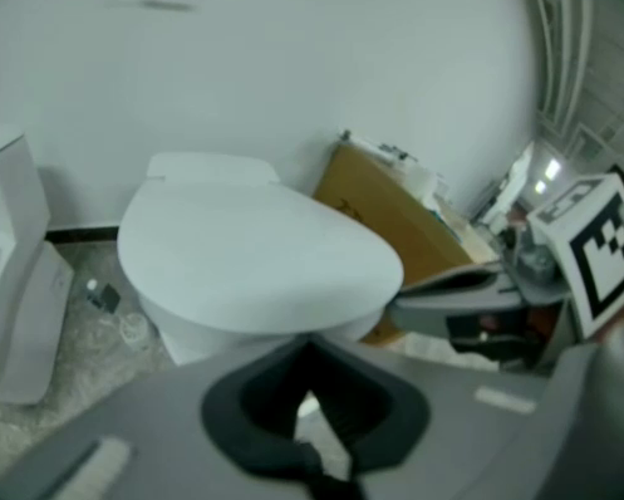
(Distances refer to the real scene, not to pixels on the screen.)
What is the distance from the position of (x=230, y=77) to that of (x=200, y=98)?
0.121 metres

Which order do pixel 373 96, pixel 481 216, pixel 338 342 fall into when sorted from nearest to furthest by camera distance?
pixel 338 342, pixel 373 96, pixel 481 216

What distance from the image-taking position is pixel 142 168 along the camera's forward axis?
0.522 m

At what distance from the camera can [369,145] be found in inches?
30.67

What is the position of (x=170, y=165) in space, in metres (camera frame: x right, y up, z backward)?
(-0.388, 0.230, -0.415)

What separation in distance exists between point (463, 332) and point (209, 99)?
0.795 metres

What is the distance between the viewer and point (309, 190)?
988mm

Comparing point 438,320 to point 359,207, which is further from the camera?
point 359,207

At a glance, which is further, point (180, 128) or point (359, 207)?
point (359, 207)

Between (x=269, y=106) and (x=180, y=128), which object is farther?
(x=269, y=106)

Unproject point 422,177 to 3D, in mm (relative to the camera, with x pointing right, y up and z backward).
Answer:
(400, 258, -603)

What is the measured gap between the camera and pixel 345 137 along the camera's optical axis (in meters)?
0.709

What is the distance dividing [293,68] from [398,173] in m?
0.643

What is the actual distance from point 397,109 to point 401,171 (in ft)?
1.083

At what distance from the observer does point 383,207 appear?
0.655 metres

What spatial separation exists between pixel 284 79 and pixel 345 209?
1.851 ft

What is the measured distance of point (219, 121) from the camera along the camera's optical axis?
0.544 m

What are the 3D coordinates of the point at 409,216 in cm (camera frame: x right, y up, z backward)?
(32.2, 10.8, -57.8)

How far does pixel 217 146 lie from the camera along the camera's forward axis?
610 mm

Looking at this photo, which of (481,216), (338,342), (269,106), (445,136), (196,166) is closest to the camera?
(338,342)

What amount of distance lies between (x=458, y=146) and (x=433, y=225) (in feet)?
4.527

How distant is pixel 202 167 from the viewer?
468mm

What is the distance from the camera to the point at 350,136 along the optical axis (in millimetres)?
712
